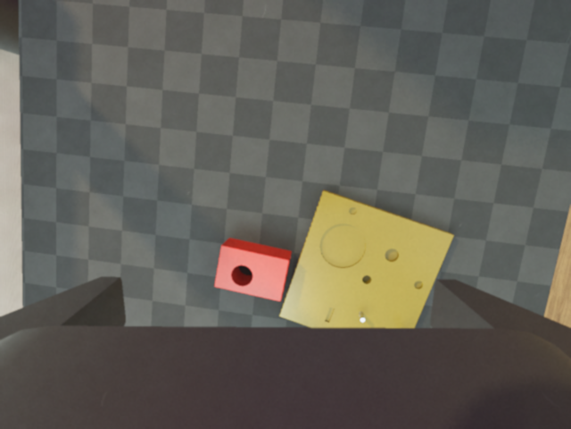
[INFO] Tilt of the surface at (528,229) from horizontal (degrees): 0
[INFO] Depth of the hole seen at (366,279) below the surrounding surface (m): 0.010
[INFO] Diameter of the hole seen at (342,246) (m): 0.050
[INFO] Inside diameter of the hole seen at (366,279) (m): 0.010
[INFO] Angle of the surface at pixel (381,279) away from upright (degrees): 90
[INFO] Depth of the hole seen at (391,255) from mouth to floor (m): 0.006
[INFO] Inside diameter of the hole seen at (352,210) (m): 0.008
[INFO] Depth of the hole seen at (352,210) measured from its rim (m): 0.004
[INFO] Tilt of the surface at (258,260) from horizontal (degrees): 0
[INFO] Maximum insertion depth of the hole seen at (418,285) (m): 0.005
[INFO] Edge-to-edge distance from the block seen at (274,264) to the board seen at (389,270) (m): 0.005
